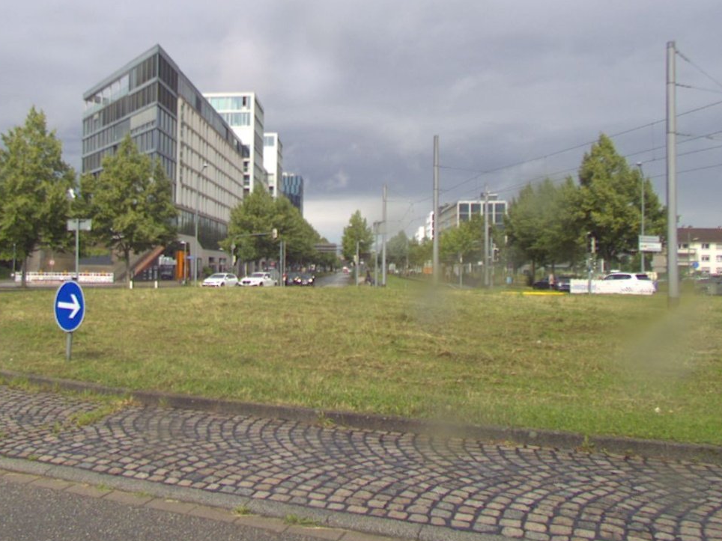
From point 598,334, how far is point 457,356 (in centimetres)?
457

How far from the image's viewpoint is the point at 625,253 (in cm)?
7586

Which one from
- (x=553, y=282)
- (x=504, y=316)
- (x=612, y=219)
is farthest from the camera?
(x=612, y=219)

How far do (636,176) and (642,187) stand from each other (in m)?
1.59

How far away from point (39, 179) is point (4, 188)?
2.57m

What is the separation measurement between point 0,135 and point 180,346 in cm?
5099

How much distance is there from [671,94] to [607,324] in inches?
552

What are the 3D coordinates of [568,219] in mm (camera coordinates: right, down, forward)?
(19686, -4874, 76390)

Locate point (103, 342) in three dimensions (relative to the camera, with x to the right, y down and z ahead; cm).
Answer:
(-373, 103, 1049)

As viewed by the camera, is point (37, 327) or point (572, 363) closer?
point (572, 363)

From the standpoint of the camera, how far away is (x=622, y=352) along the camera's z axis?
10666mm

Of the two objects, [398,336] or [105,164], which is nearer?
[398,336]

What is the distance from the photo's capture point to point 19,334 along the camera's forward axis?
11.7m

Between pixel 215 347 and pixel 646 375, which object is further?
pixel 215 347

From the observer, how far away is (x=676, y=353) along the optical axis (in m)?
11.1

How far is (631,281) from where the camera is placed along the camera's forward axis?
55.6 m

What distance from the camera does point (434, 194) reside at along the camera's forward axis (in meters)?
42.8

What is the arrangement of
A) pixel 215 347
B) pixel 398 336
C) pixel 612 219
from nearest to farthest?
pixel 215 347, pixel 398 336, pixel 612 219

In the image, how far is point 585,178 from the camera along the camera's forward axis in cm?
7785

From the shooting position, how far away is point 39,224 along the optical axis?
51.8 meters

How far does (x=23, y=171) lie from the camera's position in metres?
51.9

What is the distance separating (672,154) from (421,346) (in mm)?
18914

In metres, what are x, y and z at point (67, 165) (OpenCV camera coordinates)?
(-22.68, -7.86, 55.02)
